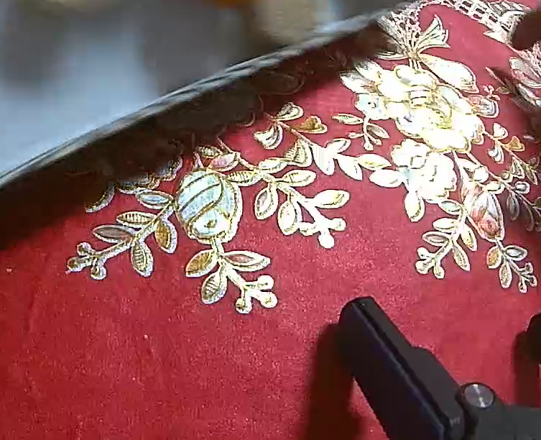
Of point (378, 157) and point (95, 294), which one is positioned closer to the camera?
point (95, 294)

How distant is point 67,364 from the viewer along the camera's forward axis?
0.101 metres

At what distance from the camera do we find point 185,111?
0.500ft

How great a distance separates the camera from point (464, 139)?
0.179m

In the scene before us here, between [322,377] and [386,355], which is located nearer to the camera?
[386,355]

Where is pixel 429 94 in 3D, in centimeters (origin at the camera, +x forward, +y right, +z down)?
(18.9, 7.6, -5.4)

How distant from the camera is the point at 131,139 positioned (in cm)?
14.1

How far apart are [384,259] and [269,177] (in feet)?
0.153

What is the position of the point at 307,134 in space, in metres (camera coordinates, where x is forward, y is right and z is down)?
(0.159, 0.014, -0.031)

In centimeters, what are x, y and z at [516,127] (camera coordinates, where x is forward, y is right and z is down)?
(19.6, 12.8, -4.1)

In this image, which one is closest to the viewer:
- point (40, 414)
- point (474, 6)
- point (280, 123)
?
point (40, 414)

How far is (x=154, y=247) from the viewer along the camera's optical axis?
4.88 inches

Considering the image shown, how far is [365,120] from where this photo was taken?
170 millimetres

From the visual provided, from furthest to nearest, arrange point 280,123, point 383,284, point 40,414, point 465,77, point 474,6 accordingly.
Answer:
point 474,6 > point 465,77 > point 280,123 > point 383,284 > point 40,414

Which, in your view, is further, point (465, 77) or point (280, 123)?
point (465, 77)

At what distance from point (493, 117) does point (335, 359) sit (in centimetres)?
14.5

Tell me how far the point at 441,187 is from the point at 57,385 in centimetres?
14.5

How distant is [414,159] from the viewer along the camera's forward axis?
0.166 metres

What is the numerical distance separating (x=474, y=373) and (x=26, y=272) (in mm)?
141

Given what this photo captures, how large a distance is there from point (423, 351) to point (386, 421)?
18 millimetres

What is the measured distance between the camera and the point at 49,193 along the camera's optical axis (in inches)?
4.89

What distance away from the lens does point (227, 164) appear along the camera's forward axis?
0.145 metres

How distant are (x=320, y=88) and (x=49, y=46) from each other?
106 mm
